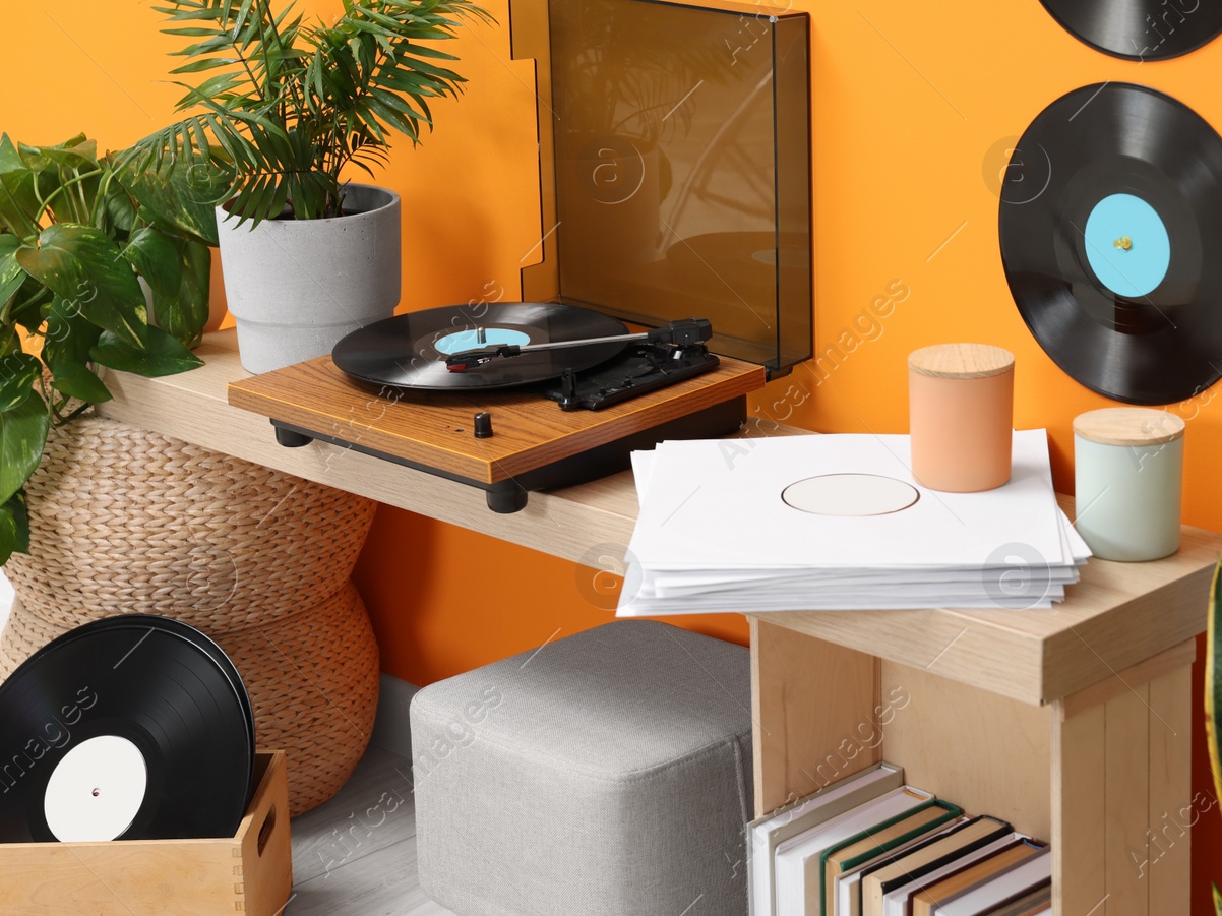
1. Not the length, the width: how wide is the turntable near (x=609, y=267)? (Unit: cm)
36.0 centimeters
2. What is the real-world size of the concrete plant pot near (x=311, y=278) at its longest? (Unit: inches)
6.6 inches
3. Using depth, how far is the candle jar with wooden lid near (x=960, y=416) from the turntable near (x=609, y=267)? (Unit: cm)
51.9 centimeters
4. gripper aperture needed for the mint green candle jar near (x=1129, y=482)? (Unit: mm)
75 millimeters
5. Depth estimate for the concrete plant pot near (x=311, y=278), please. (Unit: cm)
212.5 centimeters
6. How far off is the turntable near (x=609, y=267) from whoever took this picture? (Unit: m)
2.182 meters
